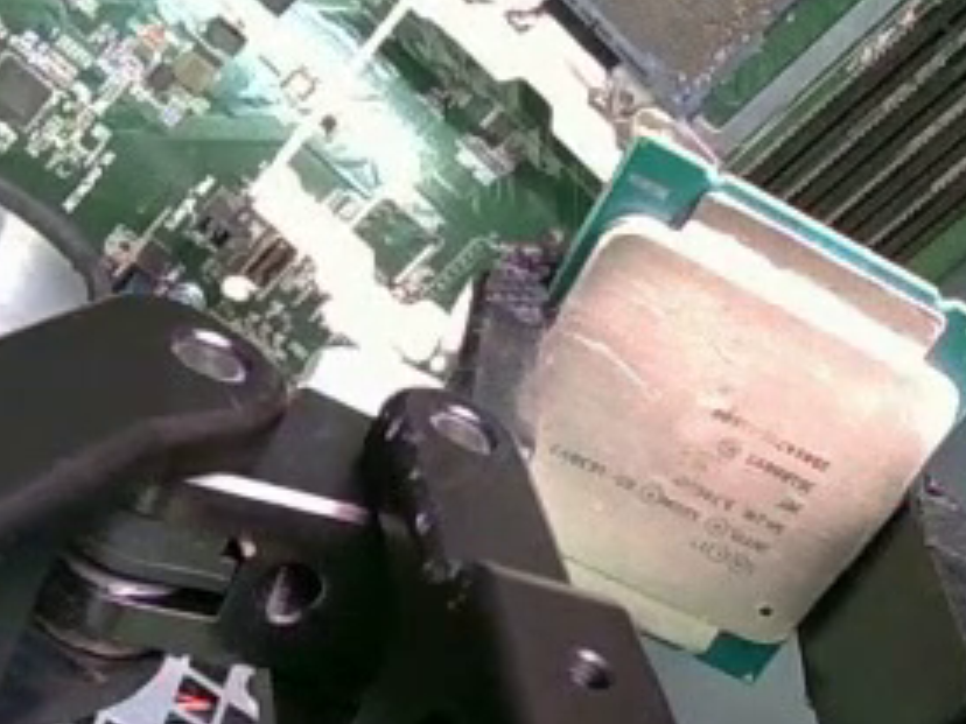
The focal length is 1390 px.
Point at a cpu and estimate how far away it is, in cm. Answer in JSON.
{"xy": [729, 424], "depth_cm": 14.6}
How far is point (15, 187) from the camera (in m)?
0.282
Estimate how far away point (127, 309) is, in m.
0.108
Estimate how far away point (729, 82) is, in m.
0.272
